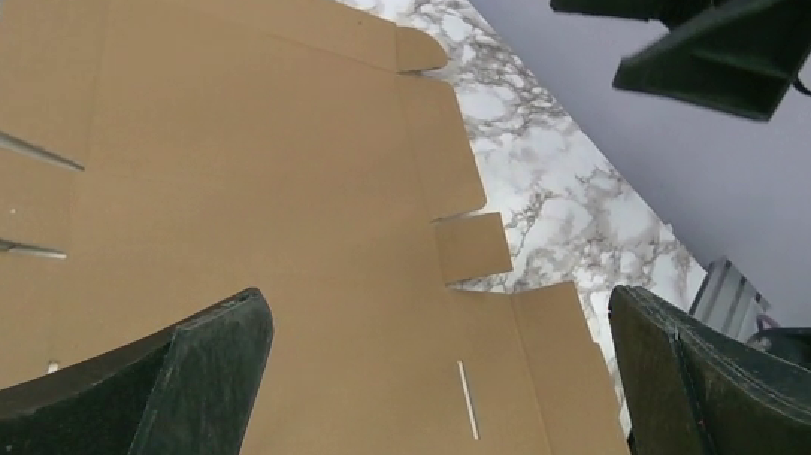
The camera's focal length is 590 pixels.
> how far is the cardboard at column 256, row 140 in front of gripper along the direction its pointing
About 257 millimeters.
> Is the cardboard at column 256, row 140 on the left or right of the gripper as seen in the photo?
Left.
